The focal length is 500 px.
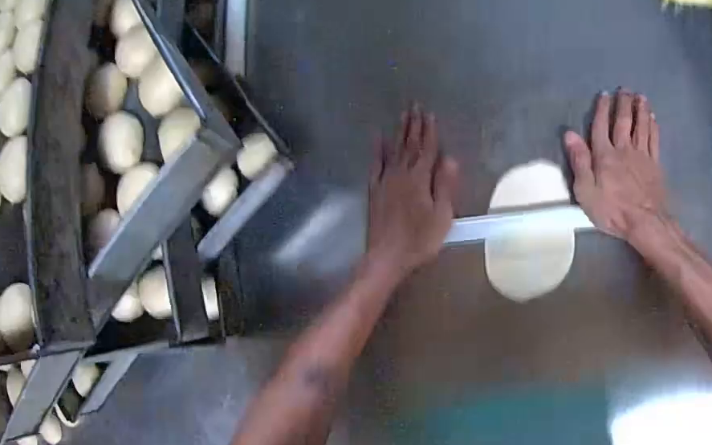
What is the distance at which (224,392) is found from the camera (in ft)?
1.84

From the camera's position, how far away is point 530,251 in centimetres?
45.6

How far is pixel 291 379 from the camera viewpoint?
1.198 ft

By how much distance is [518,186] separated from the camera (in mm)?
473

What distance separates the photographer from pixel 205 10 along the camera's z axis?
55.8cm

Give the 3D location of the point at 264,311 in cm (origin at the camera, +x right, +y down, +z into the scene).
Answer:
(-11.0, 10.1, 56.7)

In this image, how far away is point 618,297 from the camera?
43.2 cm

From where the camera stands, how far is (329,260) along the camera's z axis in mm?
556

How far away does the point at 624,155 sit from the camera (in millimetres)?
413

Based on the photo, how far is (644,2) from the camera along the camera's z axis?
0.46m
